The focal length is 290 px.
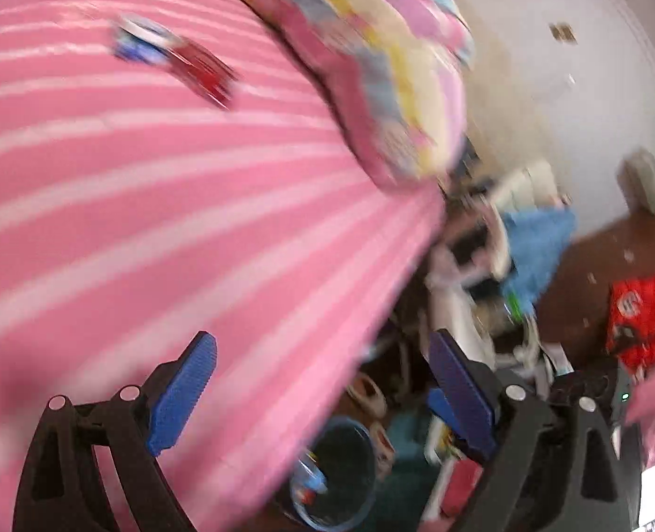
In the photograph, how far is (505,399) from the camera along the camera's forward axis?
0.219 ft

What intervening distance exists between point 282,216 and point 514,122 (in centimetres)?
169.1

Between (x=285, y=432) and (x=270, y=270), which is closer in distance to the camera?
(x=285, y=432)

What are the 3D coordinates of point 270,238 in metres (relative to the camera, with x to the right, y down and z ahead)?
(-0.061, -0.029, 0.306)

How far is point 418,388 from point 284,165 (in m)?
1.23

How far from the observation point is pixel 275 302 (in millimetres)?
276

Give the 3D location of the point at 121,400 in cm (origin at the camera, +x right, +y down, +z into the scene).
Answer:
(-6.0, 4.0, 6.2)

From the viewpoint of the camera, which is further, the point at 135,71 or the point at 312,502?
the point at 312,502

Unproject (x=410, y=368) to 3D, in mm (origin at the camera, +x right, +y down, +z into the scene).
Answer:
(366, 454, 1181)

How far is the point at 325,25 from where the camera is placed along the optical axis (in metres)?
0.45

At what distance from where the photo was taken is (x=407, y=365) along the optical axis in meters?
1.17

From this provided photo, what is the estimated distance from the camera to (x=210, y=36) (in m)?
0.35

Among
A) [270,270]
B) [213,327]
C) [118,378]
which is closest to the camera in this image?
[118,378]

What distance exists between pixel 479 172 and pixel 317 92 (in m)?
1.30

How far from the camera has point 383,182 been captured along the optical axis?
2.035ft

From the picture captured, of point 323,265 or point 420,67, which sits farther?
point 420,67

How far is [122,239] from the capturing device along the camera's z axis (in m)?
0.18

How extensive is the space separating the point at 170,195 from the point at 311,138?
1.053ft

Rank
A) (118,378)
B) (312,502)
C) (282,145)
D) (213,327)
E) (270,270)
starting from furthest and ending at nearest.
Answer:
(312,502) > (282,145) > (270,270) > (213,327) > (118,378)

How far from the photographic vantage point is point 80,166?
0.16 m

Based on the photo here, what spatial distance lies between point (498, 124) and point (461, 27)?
1142mm

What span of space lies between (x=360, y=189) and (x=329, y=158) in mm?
89

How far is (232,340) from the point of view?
0.22 metres
